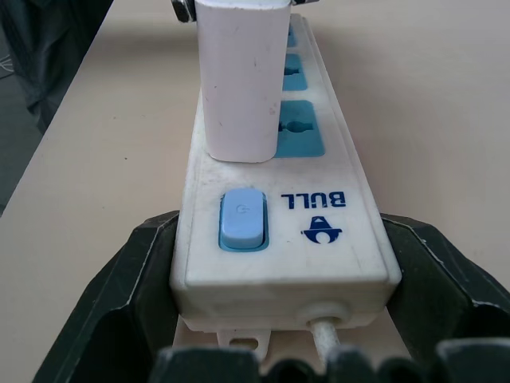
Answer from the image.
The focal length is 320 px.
- The blue switch width? Tell me briefly.
- The span of the blue switch from edge to edge is 1.1cm.
- Report the point-to-point distance between the blue switch and the charger. Tell me briefly.
- The 3D distance between the blue switch and the charger comes to 3.5cm.
